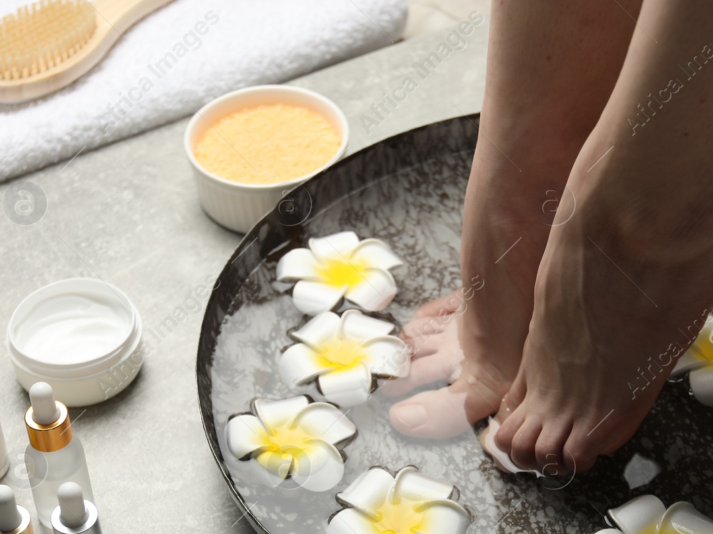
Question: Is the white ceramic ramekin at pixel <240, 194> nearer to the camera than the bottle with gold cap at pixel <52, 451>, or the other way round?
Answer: The bottle with gold cap.

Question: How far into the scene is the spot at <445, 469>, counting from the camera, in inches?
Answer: 29.8in.

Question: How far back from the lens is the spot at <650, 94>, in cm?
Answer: 63.4cm.

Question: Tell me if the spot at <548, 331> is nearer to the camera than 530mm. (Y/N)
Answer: N.

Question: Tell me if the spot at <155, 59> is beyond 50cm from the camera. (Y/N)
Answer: Y.

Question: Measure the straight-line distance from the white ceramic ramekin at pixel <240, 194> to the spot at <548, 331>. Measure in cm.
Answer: 26.0cm.

